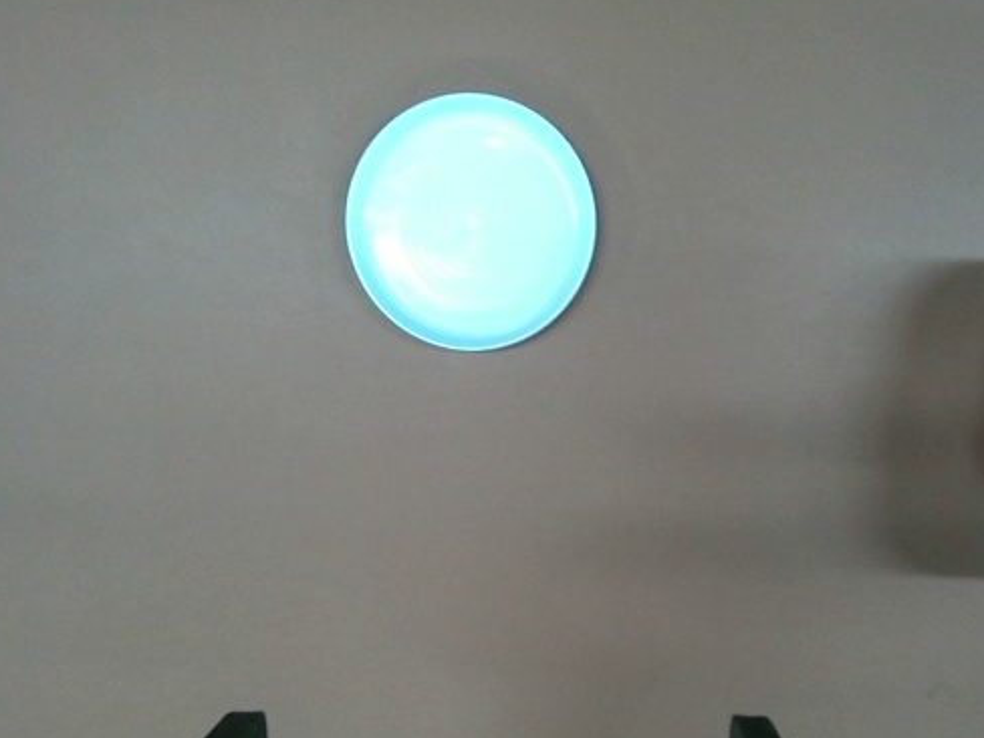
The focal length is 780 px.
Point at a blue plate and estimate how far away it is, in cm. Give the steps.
Pixel: (470, 194)
Edge pixels: (471, 93), (471, 349)
Size in pixels = 349 - 93 = 256 px
Real size: about 18.5 cm
Depth = focal length * real size / size in pixels = 780 * 18.5 / 256 = 56.4 cm
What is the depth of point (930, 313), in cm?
61.3
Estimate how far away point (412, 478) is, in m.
0.630
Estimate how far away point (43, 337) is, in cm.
60.6
